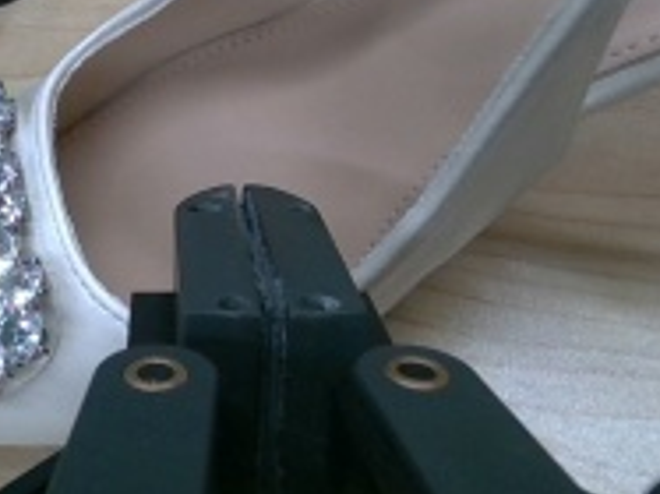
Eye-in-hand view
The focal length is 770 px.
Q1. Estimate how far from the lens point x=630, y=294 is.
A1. 0.151 metres

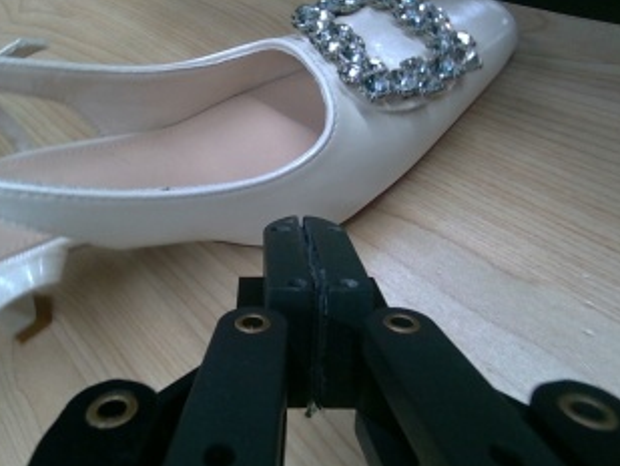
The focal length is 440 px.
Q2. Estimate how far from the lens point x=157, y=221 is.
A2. 0.122 metres

